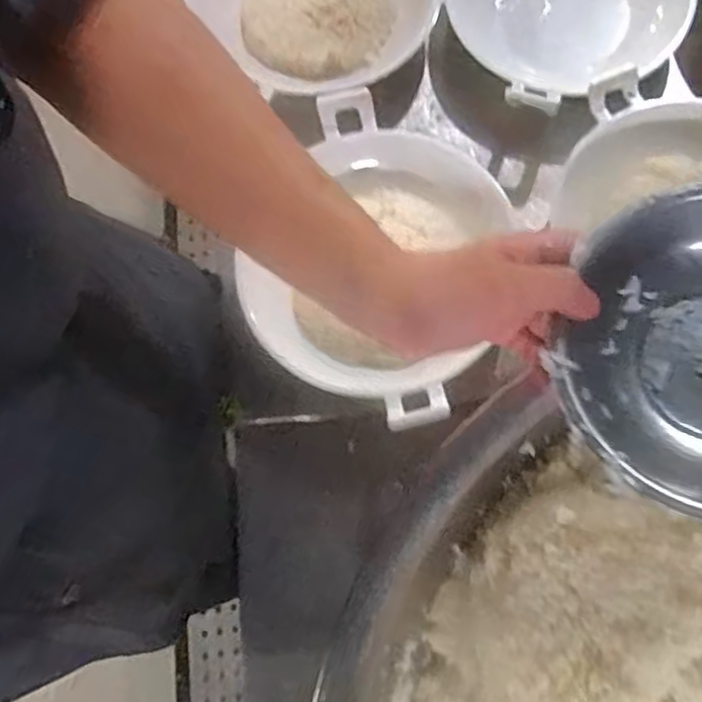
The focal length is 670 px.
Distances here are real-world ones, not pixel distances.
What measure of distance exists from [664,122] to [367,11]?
0.326 meters

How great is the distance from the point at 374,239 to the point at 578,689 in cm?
30.5

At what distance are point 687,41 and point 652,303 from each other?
1.444 feet

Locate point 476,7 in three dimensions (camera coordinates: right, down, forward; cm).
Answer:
(15.0, -40.9, 76.2)

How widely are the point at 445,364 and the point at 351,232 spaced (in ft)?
0.738

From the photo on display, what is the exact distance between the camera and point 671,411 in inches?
14.32

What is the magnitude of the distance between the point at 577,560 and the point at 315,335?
0.987 feet

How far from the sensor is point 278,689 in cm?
63.1

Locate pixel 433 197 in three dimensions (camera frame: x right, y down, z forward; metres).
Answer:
(0.084, -0.153, 0.657)

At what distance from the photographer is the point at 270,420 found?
65.5 centimetres

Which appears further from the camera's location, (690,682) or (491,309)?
(690,682)

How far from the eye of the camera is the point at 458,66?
27.04 inches

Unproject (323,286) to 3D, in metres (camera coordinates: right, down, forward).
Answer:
(-0.014, -0.038, 0.398)

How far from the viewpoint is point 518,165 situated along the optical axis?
2.209 ft

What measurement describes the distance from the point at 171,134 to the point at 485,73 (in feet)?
1.299

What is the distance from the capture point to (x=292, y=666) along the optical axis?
628 mm

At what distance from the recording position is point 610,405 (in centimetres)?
35.9

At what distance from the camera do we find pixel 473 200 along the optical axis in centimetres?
64.0

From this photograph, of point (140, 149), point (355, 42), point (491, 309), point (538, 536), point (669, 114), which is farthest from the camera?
point (355, 42)

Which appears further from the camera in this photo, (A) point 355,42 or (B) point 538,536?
(A) point 355,42

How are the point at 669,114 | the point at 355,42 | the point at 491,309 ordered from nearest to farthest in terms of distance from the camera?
the point at 491,309, the point at 669,114, the point at 355,42

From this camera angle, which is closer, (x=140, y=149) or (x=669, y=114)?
(x=140, y=149)

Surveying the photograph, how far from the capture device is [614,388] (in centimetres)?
36.6
